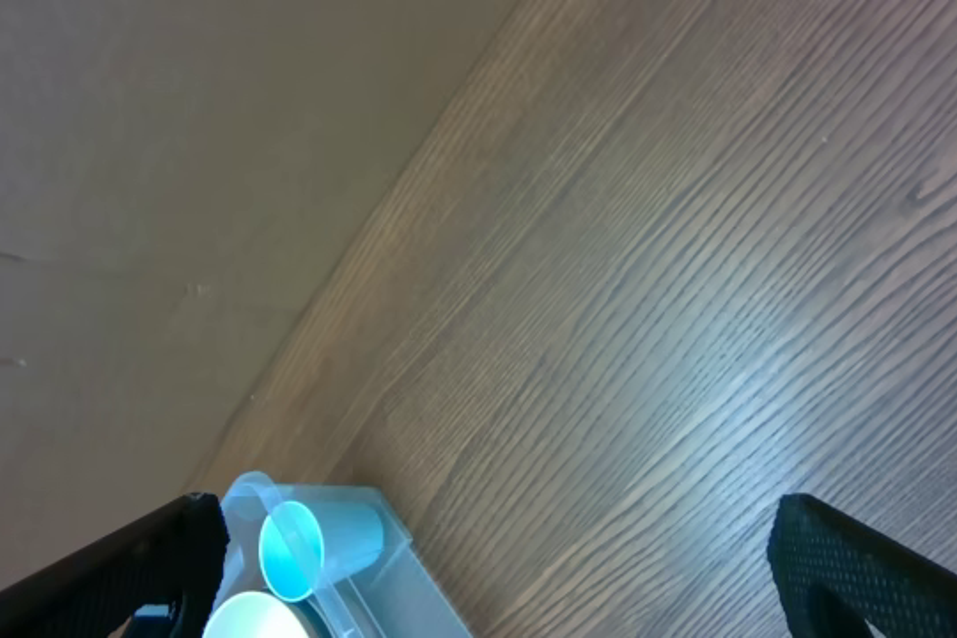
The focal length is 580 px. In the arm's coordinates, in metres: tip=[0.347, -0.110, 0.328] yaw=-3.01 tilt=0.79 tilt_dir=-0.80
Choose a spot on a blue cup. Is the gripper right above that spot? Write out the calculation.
Blue cup: at (319, 537)
Where the gripper would land: (755, 448)
Error right in the picture ≈ -0.299 m
Error up in the picture ≈ -0.072 m
Picture right, in the arm's axes = (cos(yaw), sin(yaw)) = (cos(-3.01), sin(-3.01)) = (-0.991, -0.131)
Picture up, in the arm's axes = (-sin(yaw), cos(yaw)) = (0.131, -0.991)
Move = error right · picture right + error up · picture up = -0.299 · (-0.991, -0.131) + (-0.072) · (0.131, -0.991) = (0.287, 0.111) m
Goal = tip + move = (0.347, -0.110) + (0.287, 0.111) = (0.634, 0.001) m
Length of the move = √(0.287² + 0.111²) = 0.308 m
Lined up (within 0.02 m)? 0.308 ≥ 0.02, so no
